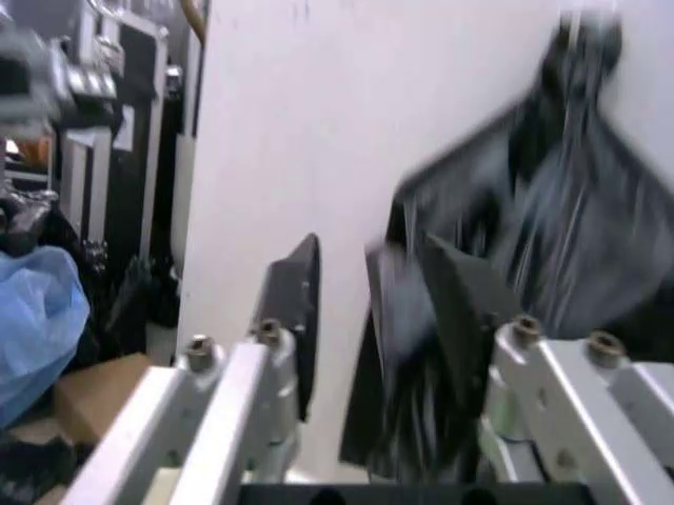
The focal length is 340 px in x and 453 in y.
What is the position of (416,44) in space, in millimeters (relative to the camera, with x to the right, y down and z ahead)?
(121, -225, 487)

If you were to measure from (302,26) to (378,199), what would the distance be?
0.298m

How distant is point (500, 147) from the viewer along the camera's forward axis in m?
0.369

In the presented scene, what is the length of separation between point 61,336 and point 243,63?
0.539 metres

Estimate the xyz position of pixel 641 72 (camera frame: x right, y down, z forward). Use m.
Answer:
(0.306, -0.135, 0.333)

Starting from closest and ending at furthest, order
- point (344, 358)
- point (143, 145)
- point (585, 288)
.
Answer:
point (585, 288), point (344, 358), point (143, 145)

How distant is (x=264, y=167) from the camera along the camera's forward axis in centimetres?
69.0

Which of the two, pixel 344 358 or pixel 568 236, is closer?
pixel 568 236

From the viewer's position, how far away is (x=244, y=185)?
2.391 feet

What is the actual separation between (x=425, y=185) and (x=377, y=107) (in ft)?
0.520

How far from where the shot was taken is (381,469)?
0.452 m

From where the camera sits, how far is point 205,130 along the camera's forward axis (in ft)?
2.672

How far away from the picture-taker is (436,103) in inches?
18.41

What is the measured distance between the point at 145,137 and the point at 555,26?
1.206 meters

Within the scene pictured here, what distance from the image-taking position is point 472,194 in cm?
38.2

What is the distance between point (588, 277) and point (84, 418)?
80.4 centimetres

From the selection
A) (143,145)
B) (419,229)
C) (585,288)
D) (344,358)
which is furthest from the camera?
(143,145)

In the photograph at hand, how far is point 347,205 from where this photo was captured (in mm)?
561

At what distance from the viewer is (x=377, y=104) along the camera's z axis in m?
0.526

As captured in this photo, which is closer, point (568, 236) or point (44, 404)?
point (568, 236)

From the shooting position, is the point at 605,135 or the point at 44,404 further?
the point at 44,404

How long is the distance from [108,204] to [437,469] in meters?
1.182

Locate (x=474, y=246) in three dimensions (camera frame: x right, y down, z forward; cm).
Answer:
(15.7, -0.6, 37.6)
